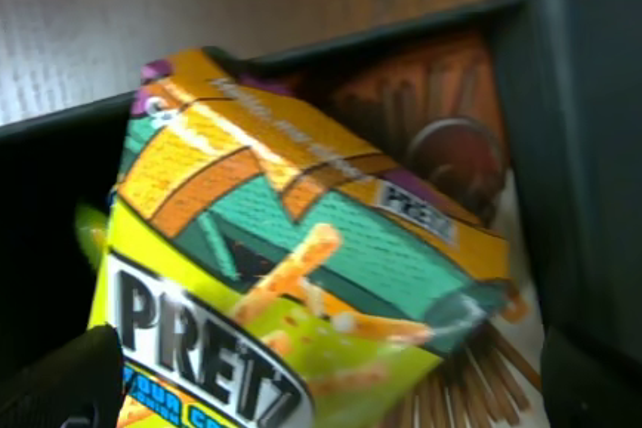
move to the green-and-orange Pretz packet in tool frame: 0.5 centimetres to the left, then 1.4 centimetres up, then 0.9 centimetres forward
